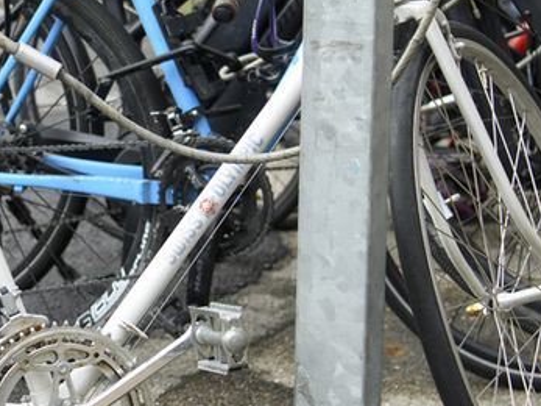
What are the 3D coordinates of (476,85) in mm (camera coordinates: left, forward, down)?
(-367, 3309, -212)

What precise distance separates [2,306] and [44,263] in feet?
4.26

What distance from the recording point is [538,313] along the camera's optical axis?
351 cm

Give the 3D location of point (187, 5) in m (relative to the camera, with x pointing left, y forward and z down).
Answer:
(0.22, 4.81, -0.52)

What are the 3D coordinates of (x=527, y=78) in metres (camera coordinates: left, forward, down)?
(-0.51, 3.71, -0.25)

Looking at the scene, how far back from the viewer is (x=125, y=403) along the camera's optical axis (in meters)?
3.14

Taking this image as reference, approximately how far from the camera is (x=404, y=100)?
310 cm

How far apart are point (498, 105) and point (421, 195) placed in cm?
35

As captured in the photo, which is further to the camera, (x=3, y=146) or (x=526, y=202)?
(x=3, y=146)

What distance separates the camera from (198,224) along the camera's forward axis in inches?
130

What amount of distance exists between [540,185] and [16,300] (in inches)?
39.4

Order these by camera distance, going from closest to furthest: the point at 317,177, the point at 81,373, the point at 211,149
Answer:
the point at 317,177
the point at 81,373
the point at 211,149

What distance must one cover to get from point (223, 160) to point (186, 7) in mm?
1599

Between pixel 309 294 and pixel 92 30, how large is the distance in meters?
1.55

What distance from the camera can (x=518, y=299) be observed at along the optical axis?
11.0ft

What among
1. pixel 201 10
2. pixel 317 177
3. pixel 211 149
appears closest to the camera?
pixel 317 177

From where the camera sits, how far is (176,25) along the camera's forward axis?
423 centimetres

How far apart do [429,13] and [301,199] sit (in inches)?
16.8

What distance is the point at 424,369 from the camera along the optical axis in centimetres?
437

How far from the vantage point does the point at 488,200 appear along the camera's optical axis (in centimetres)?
338

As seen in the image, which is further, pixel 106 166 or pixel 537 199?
pixel 106 166

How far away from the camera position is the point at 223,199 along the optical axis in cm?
333

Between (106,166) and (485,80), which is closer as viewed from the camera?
(485,80)
